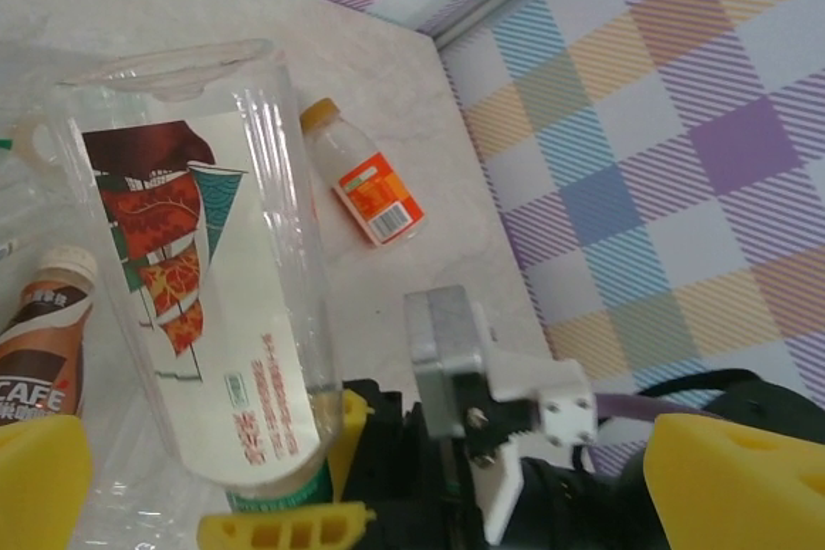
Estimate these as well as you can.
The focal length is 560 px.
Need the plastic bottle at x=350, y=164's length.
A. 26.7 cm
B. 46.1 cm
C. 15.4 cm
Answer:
C.
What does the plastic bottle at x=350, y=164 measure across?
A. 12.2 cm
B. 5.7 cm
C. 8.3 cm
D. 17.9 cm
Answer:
B.
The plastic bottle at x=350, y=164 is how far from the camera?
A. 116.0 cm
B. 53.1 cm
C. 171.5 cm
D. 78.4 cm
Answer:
B.
